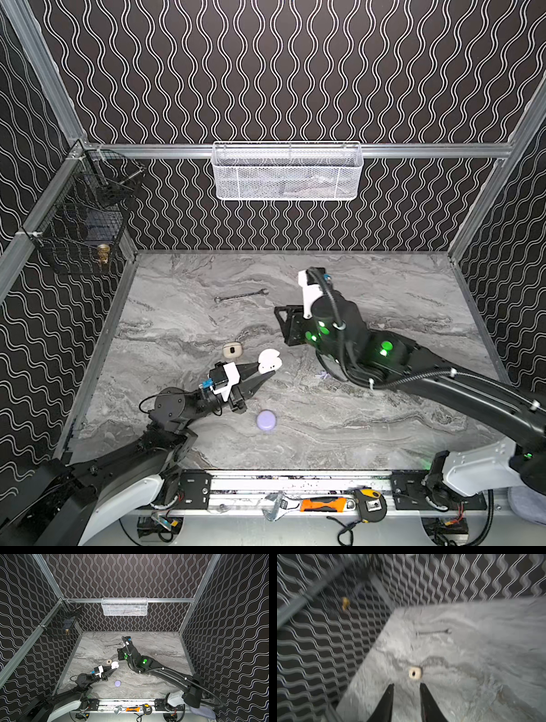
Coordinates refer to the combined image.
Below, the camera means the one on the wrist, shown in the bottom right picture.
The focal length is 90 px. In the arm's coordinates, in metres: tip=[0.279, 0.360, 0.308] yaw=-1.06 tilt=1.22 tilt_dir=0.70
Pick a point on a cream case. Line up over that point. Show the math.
Cream case: at (414, 673)
Spot straight below the gripper: (446, 710)
Offset right in the picture ~ -0.094 m
Offset up in the picture ~ 0.117 m
Picture right, in the arm's axes = (cos(yaw), sin(yaw)) = (cos(-1.06), sin(-1.06)) = (0.489, -0.872)
Picture up, in the arm's axes = (-sin(yaw), cos(yaw)) = (0.872, 0.489)
Move = offset right * picture right + offset up * picture up = -0.094 * (0.489, -0.872) + 0.117 * (0.872, 0.489) = (0.056, 0.139) m
Goal = tip + move = (0.279, 0.360) + (0.056, 0.139) = (0.335, 0.499) m
Length of the move = sqrt(0.056**2 + 0.139**2) = 0.150 m
Lined up before moving (within 0.02 m)? 0.150 >= 0.02, so no
